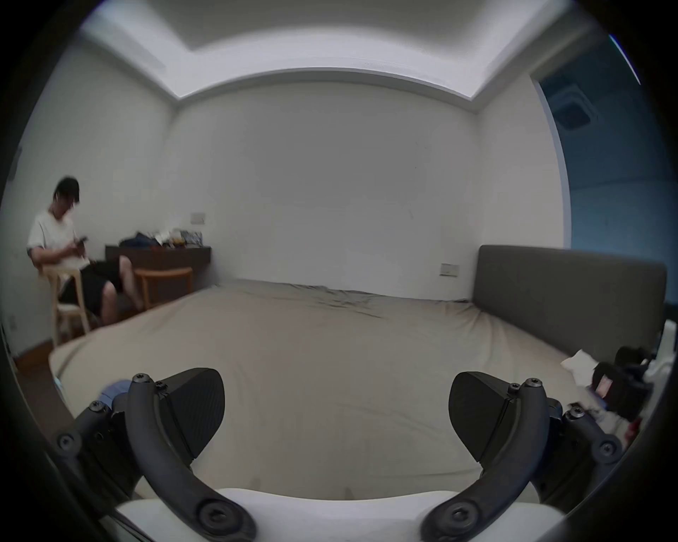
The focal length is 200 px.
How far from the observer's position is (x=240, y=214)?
147.2 cm

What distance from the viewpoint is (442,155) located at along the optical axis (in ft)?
4.431

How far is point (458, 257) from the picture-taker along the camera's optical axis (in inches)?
57.29

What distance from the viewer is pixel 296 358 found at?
57.1cm

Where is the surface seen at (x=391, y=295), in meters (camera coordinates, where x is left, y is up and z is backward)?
(-0.406, -0.183, -1.519)

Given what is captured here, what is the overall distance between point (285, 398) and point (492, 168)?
1983 mm

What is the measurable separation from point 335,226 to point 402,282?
26.26 inches

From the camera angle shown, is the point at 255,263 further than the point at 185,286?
Yes

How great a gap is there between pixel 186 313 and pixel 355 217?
1.236m

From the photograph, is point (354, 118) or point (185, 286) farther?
point (354, 118)

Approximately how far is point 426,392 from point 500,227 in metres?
1.393

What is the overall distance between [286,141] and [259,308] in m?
1.329

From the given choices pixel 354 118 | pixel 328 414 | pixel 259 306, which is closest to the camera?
pixel 328 414

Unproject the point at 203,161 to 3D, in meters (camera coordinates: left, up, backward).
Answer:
(1.261, 1.028, -1.410)

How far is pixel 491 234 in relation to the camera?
1.291m

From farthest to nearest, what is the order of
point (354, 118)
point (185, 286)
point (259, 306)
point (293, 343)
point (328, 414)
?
point (354, 118) → point (185, 286) → point (259, 306) → point (293, 343) → point (328, 414)

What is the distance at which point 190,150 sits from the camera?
1.392 meters

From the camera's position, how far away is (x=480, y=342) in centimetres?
73.0

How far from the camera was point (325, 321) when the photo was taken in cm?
90.2

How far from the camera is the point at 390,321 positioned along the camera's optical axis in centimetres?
96.4

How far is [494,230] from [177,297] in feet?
7.854

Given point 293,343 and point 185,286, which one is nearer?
point 293,343

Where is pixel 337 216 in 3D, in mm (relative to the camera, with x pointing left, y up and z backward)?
(15, 413, -1456)
